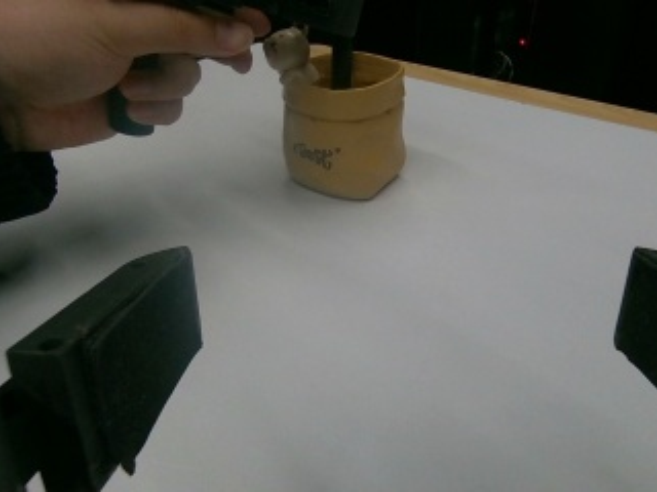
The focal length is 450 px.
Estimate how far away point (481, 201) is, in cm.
29.5
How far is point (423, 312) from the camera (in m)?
0.221
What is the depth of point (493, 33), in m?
1.804
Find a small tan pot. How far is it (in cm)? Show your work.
Location: (343, 150)
Endpoints: (284, 126), (401, 126)
Apparent size = 401 - 284 = 117 px
Real size ≈ 7.6 cm
Depth = focal length × real size / apparent size = 450 × 7.6 / 117 = 29.2 cm
